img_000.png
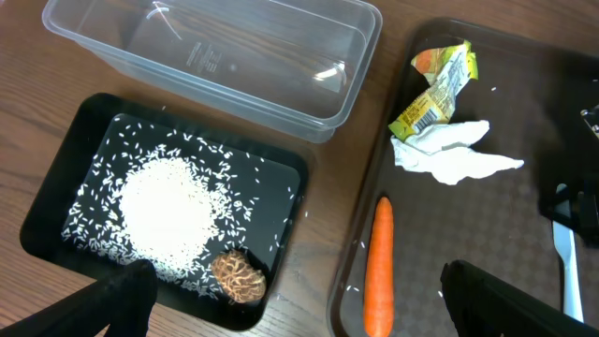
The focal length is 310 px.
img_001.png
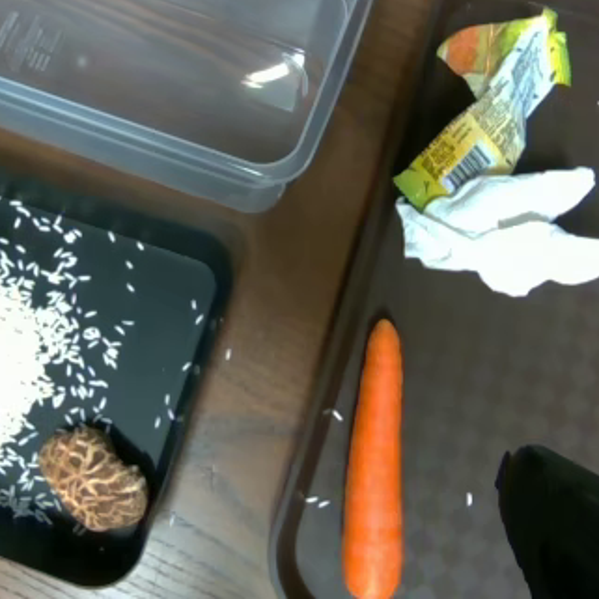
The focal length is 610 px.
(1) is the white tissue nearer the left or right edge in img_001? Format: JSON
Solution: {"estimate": "right"}
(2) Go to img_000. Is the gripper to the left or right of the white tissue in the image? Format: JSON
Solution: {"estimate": "left"}
